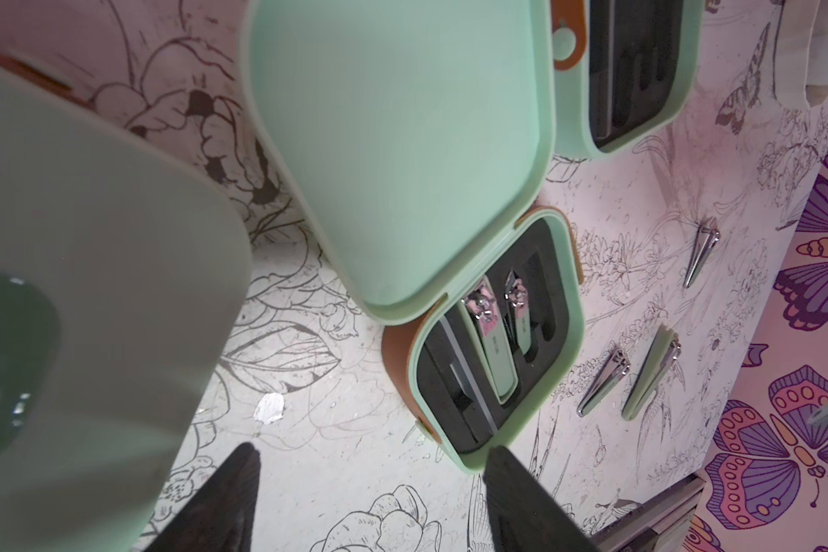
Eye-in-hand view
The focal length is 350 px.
Along where the gripper points, the separation between its tips and the lid at column 397, row 57 is 5 centimetres.
To face the lid at column 397, row 57 head-on, the arm should shift in its camera frame up.
